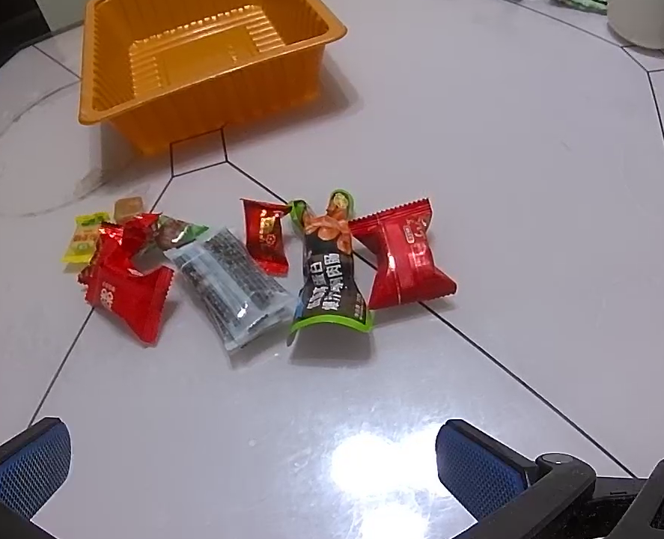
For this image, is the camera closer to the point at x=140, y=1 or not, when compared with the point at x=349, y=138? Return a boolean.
false
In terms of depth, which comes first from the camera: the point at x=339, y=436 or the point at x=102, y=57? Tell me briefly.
The point at x=339, y=436, it seems.
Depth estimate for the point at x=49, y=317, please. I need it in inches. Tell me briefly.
Looks like 14.1 inches.
